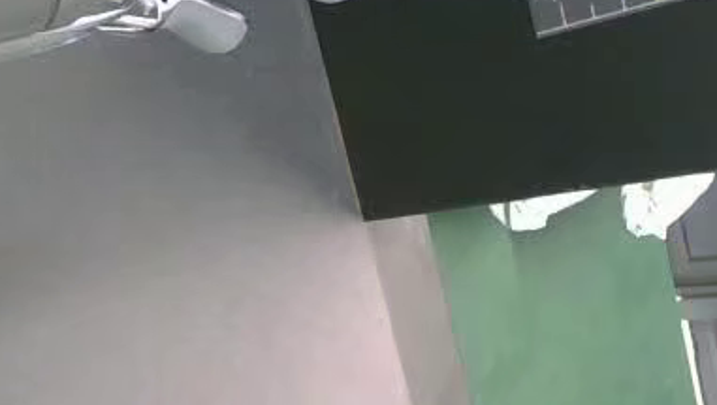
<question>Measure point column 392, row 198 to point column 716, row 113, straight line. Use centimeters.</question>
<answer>Approx. 11.0 centimeters.</answer>
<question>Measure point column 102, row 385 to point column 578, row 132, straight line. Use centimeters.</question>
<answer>Approx. 14.9 centimeters.</answer>
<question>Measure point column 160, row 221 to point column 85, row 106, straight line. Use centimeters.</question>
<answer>Approx. 3.8 centimeters.</answer>
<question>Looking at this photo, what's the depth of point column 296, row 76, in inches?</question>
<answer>Approx. 10.9 inches.</answer>
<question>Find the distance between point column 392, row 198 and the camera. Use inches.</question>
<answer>Approx. 11.2 inches.</answer>
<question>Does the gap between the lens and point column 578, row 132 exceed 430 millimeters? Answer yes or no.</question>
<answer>No.</answer>
